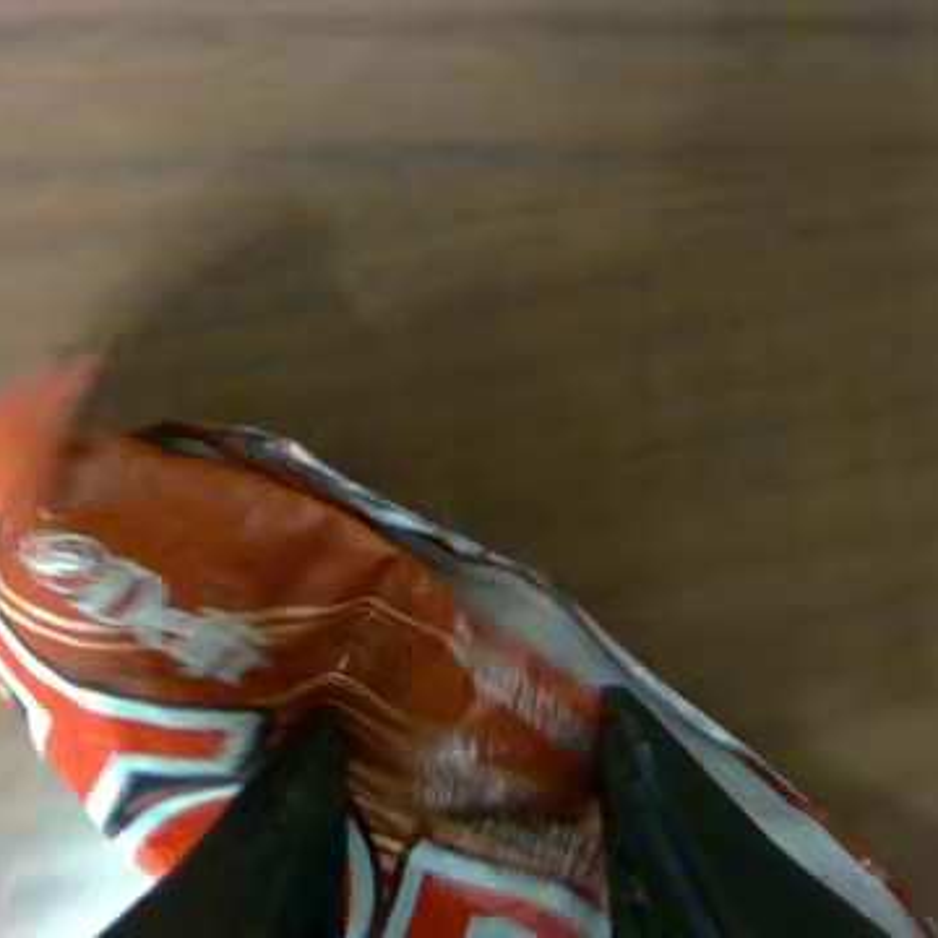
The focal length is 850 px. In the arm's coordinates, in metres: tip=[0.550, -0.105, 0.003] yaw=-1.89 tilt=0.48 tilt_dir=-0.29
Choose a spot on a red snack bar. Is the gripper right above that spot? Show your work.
Red snack bar: at (248, 655)
Where the gripper would land: (443, 776)
Offset right in the picture: about -0.020 m
Offset up in the picture: about 0.016 m
Picture right, in the arm's axes = (cos(yaw), sin(yaw)) = (cos(-1.89), sin(-1.89)) = (-0.314, -0.949)
Picture up, in the arm's axes = (-sin(yaw), cos(yaw)) = (0.949, -0.314)
Move = offset right * picture right + offset up * picture up = -0.020 * (-0.314, -0.949) + 0.016 * (0.949, -0.314) = (0.021, 0.014) m
Target = tip + move = (0.550, -0.105) + (0.021, 0.014) = (0.571, -0.091) m
Distance to move = sqrt(0.021^2 + 0.014^2) = 0.025 m
Lined up (within 0.02 m)? 0.025 >= 0.02, so no
